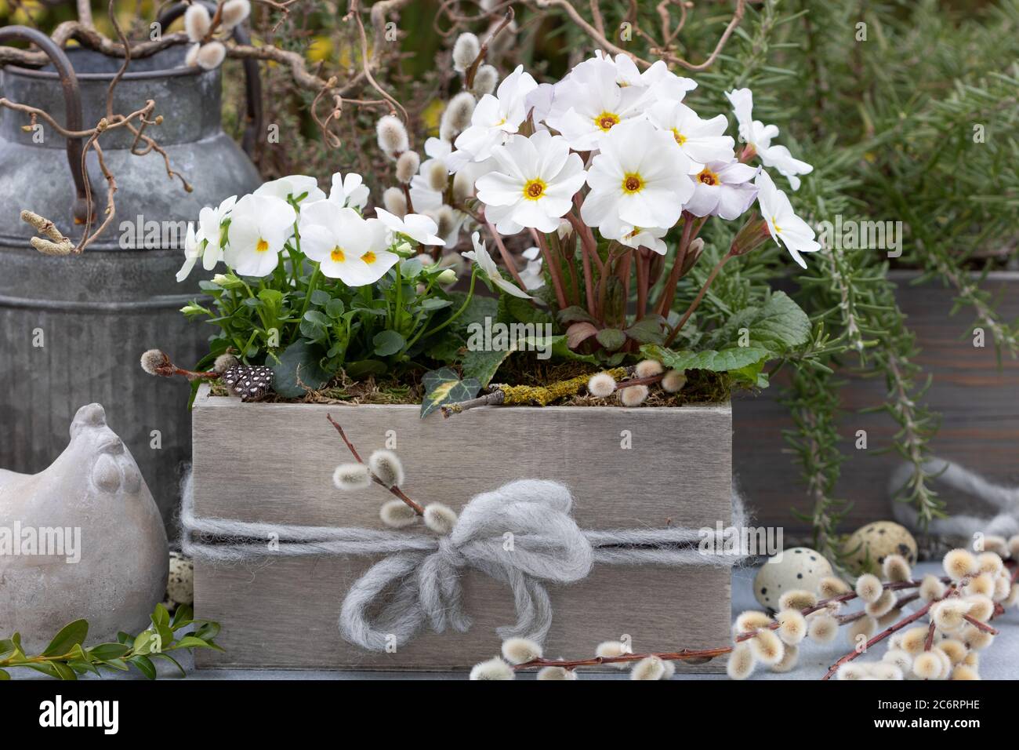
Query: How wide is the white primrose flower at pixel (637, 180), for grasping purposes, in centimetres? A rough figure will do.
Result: 4 centimetres
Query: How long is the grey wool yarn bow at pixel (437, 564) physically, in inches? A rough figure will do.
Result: 8 inches
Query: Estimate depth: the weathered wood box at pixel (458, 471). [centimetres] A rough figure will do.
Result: 64 centimetres
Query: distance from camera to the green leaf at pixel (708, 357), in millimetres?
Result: 638 millimetres
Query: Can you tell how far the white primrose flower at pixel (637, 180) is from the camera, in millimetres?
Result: 623 millimetres
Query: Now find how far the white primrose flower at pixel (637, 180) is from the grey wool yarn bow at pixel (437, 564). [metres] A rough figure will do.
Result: 0.16 metres
